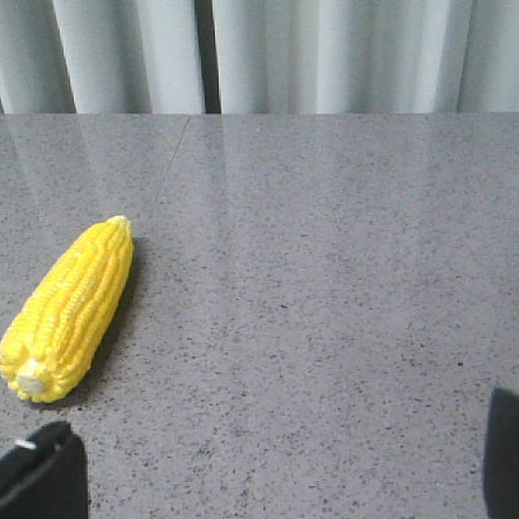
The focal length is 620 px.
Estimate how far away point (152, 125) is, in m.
0.714
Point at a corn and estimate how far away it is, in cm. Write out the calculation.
Location: (50, 342)
Edge pixels: (40, 285), (105, 330)
Apparent span = √((105 − 40)² + (330 − 285)²) = 79 px
Physical span ≈ 4.7 cm
Distance = focal length × physical span ÷ apparent span = 620 × 4.7 ÷ 79 = 36.9 cm
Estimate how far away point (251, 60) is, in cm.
72.0
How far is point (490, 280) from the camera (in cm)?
46.5
